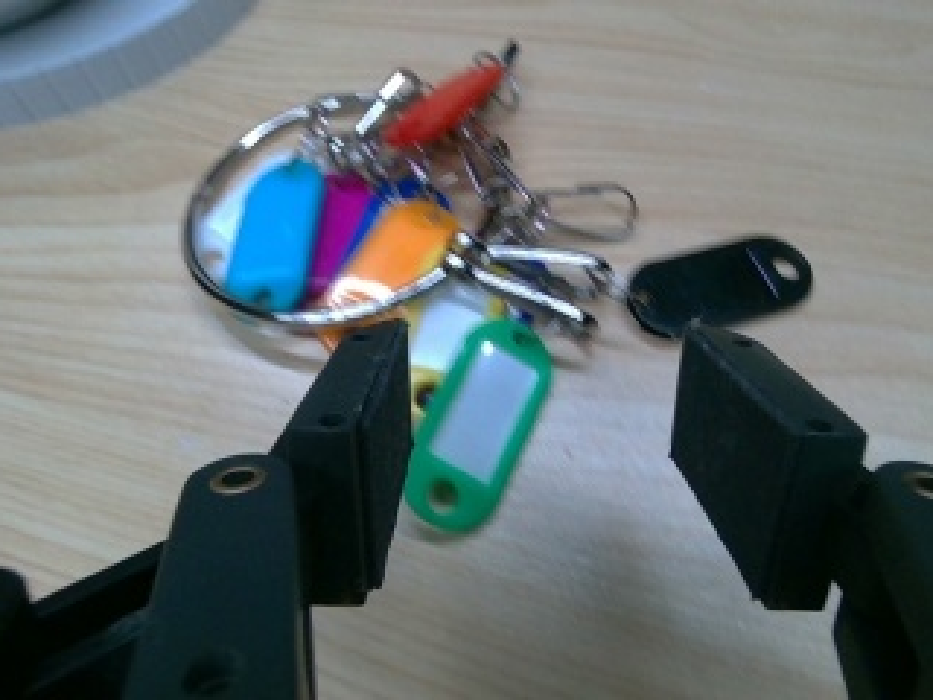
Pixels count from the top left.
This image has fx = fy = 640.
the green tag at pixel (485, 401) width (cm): 2
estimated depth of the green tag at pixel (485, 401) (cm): 13
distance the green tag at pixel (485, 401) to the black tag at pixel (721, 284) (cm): 6
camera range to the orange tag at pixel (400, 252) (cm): 15
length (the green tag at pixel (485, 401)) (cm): 5
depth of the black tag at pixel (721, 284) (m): 0.15
